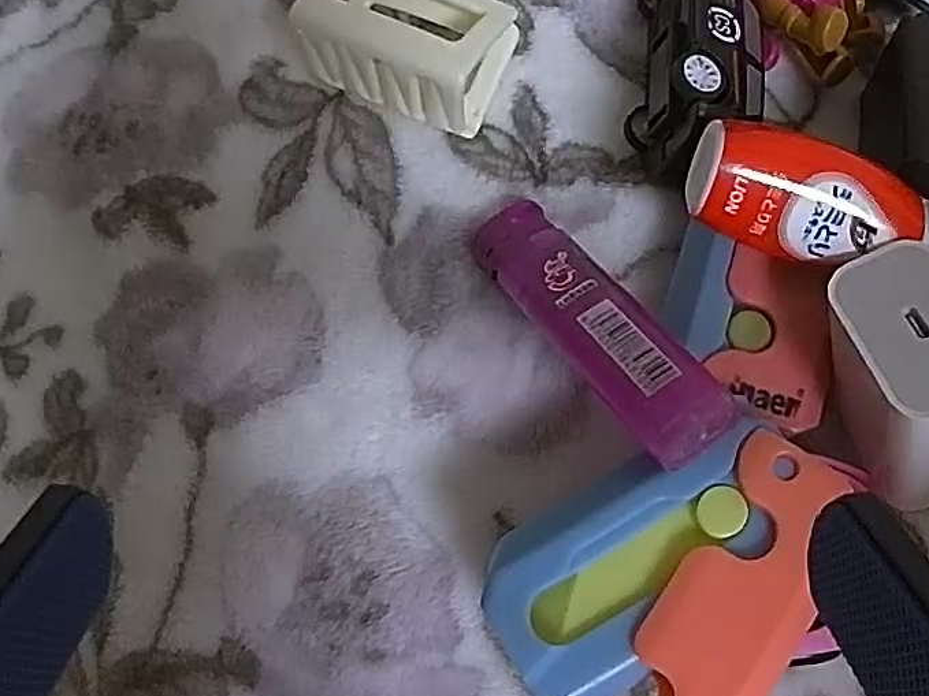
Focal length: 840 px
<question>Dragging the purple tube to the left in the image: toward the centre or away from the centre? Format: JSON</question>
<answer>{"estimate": "toward the centre"}</answer>
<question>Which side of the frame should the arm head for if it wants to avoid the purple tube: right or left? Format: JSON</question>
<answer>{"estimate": "left"}</answer>
